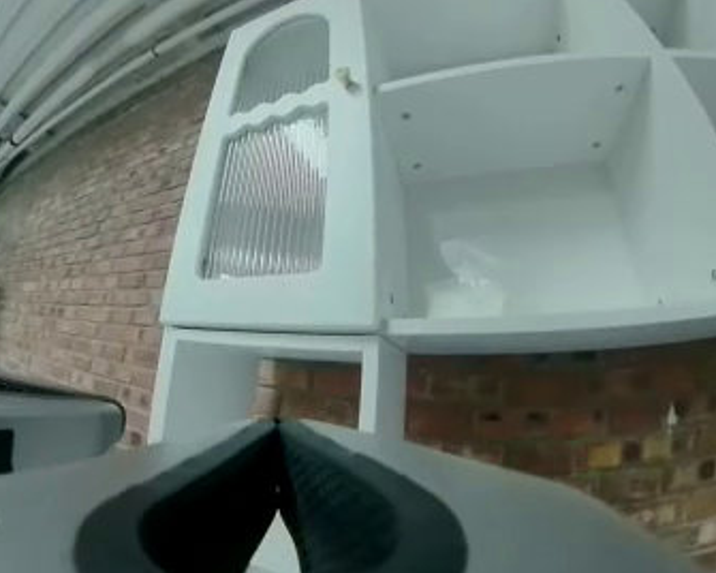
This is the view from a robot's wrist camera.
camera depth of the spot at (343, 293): 31.8 cm
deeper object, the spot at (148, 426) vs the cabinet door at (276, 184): the spot at (148, 426)
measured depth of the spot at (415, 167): 55.3 cm
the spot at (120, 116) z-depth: 122.2 cm
